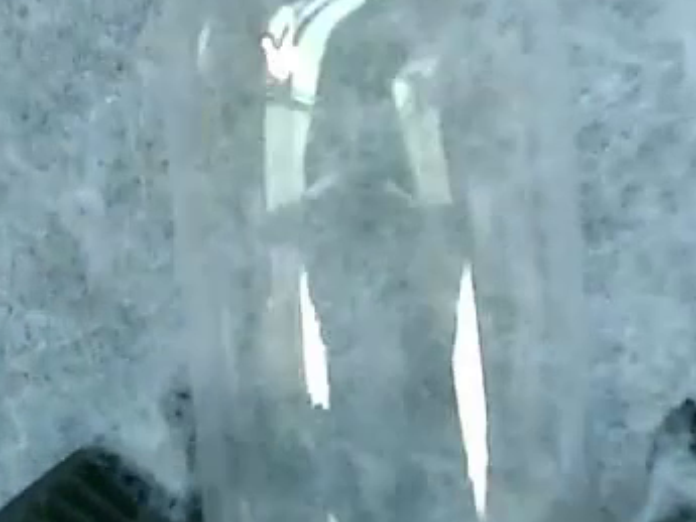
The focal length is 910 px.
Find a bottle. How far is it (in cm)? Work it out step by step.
Pixel: (352, 59)
Opposite edges: (186, 302), (577, 256)
Span in pixels = √((577 - 186)² + (302 - 256)²) = 394 px
Actual span ≈ 4.9 cm
Depth = focal length · actual span / span in pixels = 910 · 4.9 / 394 = 11.3 cm
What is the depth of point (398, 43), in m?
0.109
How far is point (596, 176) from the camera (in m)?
0.113
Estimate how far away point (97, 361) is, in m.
0.114
